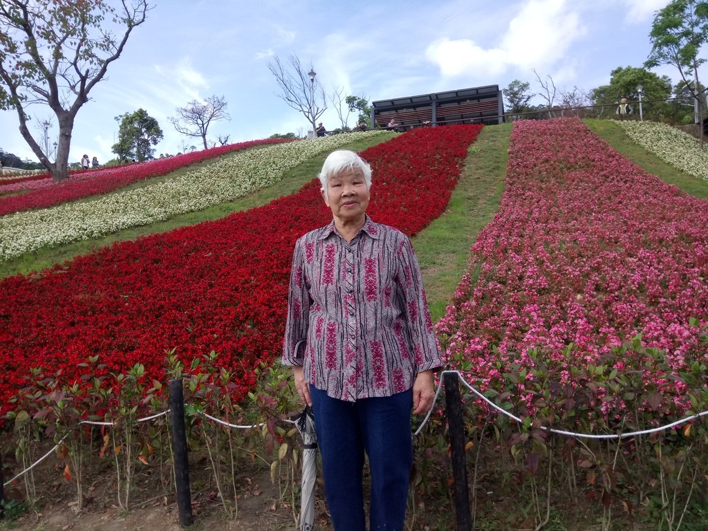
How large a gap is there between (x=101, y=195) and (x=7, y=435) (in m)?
13.3

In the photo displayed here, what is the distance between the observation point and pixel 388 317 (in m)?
2.19

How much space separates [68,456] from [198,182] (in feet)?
45.4

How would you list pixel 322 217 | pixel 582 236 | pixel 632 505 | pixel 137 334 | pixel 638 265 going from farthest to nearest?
1. pixel 322 217
2. pixel 582 236
3. pixel 638 265
4. pixel 137 334
5. pixel 632 505

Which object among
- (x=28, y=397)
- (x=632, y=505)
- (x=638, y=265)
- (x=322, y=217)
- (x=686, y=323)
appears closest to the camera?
(x=632, y=505)

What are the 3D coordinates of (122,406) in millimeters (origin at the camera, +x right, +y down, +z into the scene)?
(-1417, 866, 3154)

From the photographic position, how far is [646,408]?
106 inches

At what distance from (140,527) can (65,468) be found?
653 millimetres

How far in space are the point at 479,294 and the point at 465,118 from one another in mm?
22261

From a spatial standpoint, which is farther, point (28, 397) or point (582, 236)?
point (582, 236)

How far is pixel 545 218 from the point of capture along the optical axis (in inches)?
365

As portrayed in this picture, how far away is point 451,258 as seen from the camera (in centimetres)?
795

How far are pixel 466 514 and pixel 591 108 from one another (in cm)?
2681

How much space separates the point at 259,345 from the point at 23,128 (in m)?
21.6

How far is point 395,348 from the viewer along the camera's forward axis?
219cm

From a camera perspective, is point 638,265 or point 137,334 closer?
point 137,334

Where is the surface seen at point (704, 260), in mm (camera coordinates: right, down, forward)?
(4395, -65, 6461)

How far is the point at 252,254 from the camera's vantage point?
8.02 meters

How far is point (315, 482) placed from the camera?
2660 millimetres

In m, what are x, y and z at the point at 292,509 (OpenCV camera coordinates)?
(-0.37, 1.47, 3.10)

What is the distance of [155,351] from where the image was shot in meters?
5.14

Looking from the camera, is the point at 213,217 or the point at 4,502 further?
the point at 213,217

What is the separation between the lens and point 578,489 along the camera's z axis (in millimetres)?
2980
